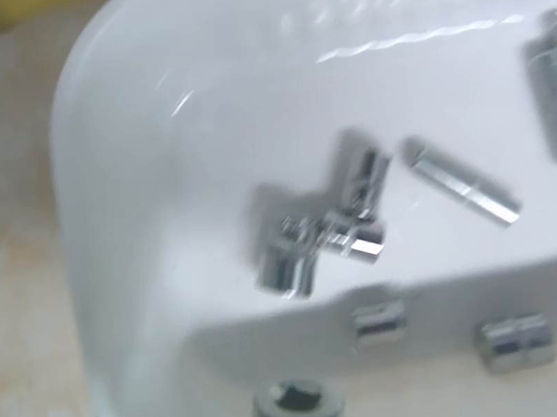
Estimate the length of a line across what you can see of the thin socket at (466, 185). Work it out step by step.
Physical size ~ 5.4 cm
Endpoints: (410, 152), (518, 216)
Size in pixels = sqrt((518 - 410)**2 + (216 - 152)**2) = 126 px
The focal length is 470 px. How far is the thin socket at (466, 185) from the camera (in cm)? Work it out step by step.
Distance from the camera = focal length * physical size / size in pixels = 470 * 5.4 / 126 = 20.1 cm
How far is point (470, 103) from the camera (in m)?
0.204
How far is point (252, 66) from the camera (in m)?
0.202
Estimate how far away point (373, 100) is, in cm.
20.4
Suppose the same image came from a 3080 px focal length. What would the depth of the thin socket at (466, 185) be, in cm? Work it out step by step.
Distance from the camera = focal length * physical size / size in pixels = 3080 * 5.4 / 126 = 132.0 cm
